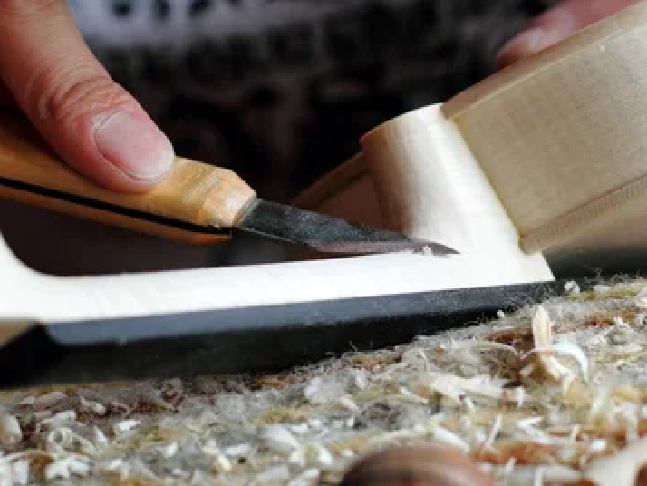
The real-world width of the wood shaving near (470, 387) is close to 0.5cm.
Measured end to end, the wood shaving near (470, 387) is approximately 2.5cm.
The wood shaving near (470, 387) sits 35.9cm from the camera.
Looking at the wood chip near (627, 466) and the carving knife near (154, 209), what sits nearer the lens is the wood chip.
